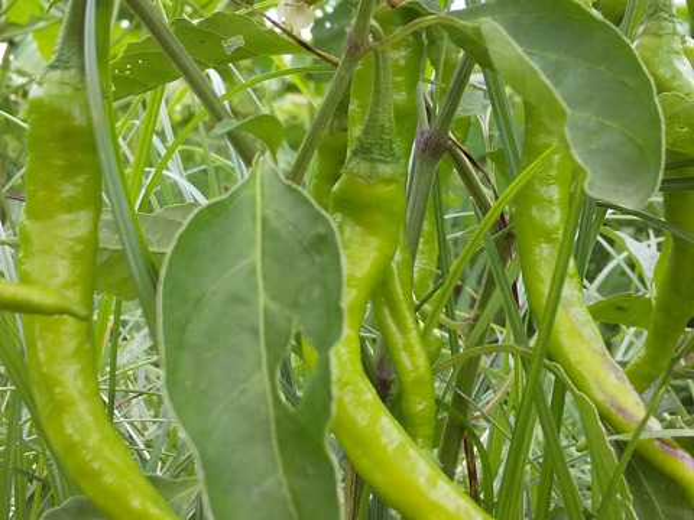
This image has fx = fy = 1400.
### Quick one: is the pepper plant stem at (433, 152) under 2 cm wide?
(A) Yes (B) No
(A)

### Could you tell me how long the long green chili pepper at (401, 267) is in the real world?
(A) 13.0 cm (B) 8.9 cm
(A)

### Please report the distance between the lens and the dark green leaf at (200, 46).
(A) 275.8 cm (B) 46.4 cm (C) 84.0 cm (D) 152.2 cm
(B)

### How far do you reckon the pepper plant stem at (433, 152) is from the dark green leaf at (200, 46)?
(A) 14.9 cm (B) 8.5 cm (C) 26.1 cm (D) 4.9 cm
(B)

